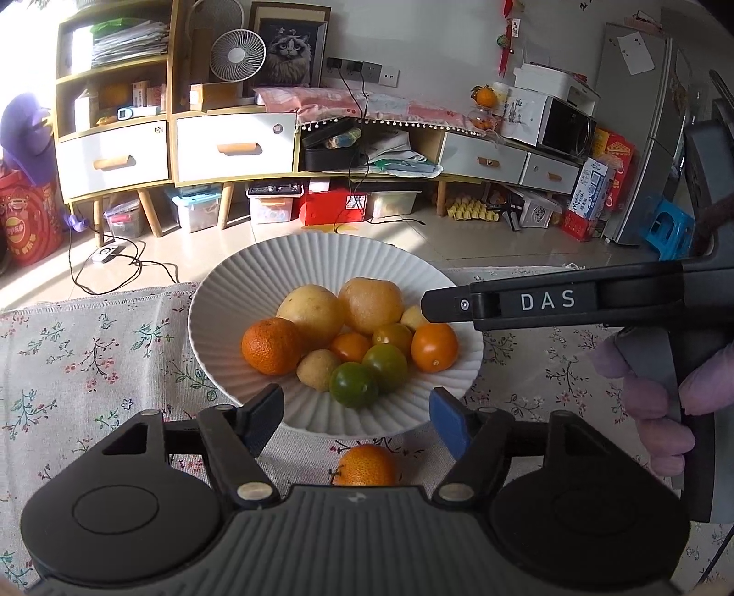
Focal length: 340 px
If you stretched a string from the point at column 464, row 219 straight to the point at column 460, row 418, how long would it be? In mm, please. 1439 millimeters
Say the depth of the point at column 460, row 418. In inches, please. 3.9 inches
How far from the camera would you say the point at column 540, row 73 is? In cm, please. 107.7 centimeters
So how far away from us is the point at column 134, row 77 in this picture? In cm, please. 70.3 centimeters
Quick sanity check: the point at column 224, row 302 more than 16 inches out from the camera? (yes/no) no
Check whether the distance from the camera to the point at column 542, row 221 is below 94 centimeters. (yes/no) no
